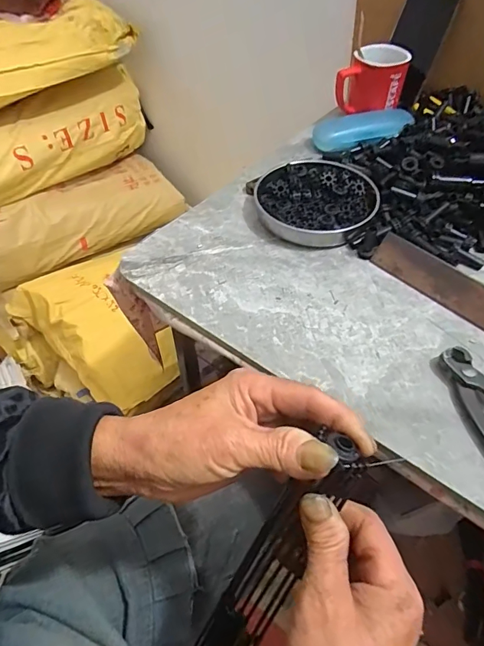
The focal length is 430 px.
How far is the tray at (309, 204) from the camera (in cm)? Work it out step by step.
Opposite edges: (254, 203), (380, 203)
Real size ≈ 14.7 cm
Apparent size = 380 - 254 = 126 px
Distance = focal length * real size / apparent size = 430 * 14.7 / 126 = 50.2 cm
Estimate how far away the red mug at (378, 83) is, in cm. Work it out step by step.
Opposite edges: (335, 78), (405, 78)
Real size ≈ 10.0 cm
Apparent size = 405 - 335 = 70 px
Distance = focal length * real size / apparent size = 430 * 10.0 / 70 = 61.4 cm
